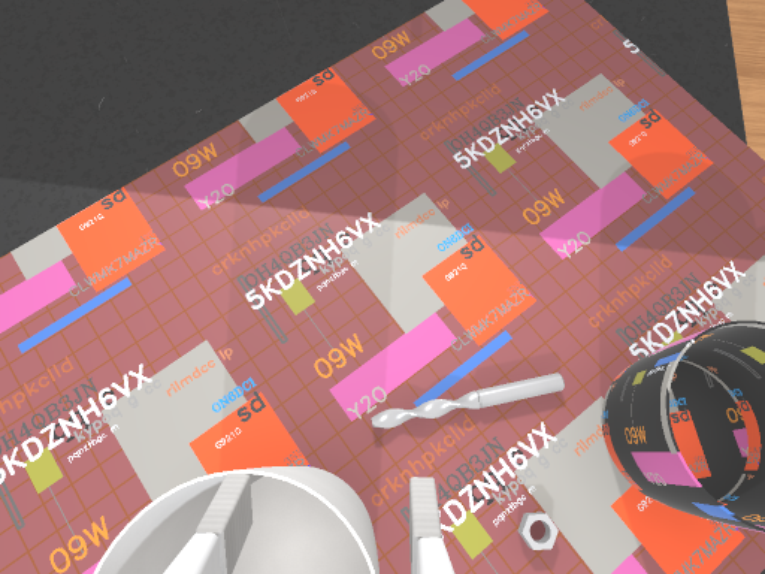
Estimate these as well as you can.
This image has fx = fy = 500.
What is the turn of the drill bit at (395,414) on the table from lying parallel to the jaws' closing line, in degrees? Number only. 13
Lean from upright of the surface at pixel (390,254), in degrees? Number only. 90
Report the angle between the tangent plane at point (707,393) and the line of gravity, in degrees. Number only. 90
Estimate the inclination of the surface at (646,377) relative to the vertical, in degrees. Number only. 2
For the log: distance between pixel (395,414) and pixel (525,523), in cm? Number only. 8.4
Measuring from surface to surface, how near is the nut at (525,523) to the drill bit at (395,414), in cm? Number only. 5.6
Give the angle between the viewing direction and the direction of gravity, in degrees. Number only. 19
